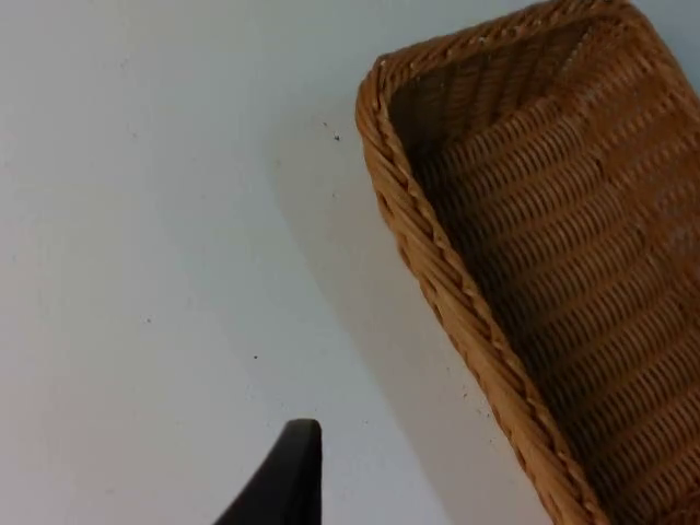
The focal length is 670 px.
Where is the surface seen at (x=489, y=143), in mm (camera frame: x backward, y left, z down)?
(-395, -80, -77)

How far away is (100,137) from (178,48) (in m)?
0.07

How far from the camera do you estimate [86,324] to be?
1.009ft

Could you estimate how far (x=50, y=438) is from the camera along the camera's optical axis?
0.943 feet

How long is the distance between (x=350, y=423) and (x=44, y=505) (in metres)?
0.14

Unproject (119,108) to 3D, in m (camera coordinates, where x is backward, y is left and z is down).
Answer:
(-0.349, 0.121, -0.085)

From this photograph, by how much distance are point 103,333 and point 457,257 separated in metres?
0.16

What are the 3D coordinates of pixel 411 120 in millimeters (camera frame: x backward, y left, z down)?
(-355, -30, -81)

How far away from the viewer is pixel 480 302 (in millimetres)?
289

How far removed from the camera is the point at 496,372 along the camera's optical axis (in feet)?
0.92

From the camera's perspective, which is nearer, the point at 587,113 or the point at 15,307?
the point at 15,307

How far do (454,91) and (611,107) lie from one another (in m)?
0.11

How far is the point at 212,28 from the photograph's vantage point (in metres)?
0.38

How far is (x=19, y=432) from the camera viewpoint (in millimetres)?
284

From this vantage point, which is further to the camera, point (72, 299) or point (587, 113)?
point (587, 113)

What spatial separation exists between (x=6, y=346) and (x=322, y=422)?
0.14 meters

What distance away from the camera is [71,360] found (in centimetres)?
30.0

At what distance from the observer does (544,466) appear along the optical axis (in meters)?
0.27

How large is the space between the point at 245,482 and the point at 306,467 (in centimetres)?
22.3

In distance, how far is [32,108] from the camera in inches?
13.19
